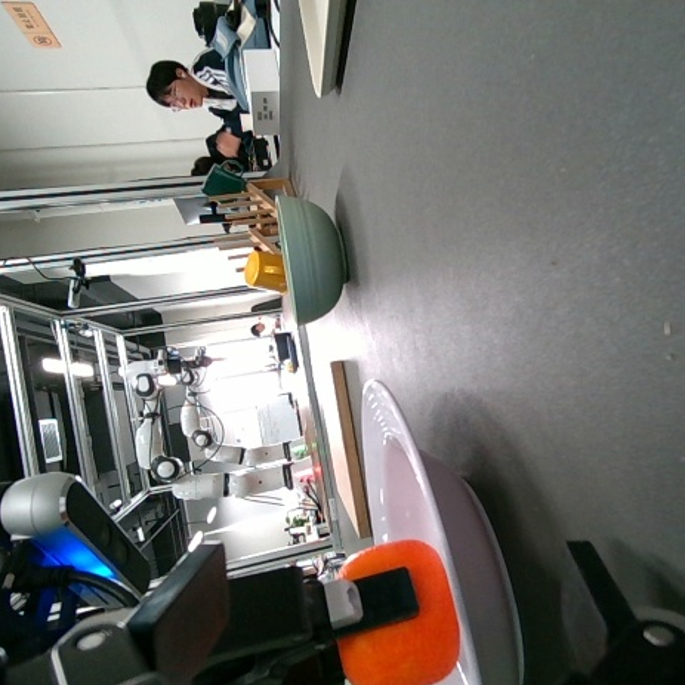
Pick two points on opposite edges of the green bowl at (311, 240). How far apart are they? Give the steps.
Physical size ≈ 11.2 cm
Opposite edges: (304, 200), (324, 314)
Size in pixels = √((324 - 304)² + (314 - 200)²) = 116 px
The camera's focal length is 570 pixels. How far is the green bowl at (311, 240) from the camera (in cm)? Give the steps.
Distance from the camera = focal length × physical size / size in pixels = 570 × 11.2 / 116 = 55.0 cm
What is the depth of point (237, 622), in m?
0.204
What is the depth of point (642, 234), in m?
0.123
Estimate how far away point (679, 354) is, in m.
0.118
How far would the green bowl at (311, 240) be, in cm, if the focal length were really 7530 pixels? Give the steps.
Distance from the camera = focal length × physical size / size in pixels = 7530 × 11.2 / 116 = 727.0 cm
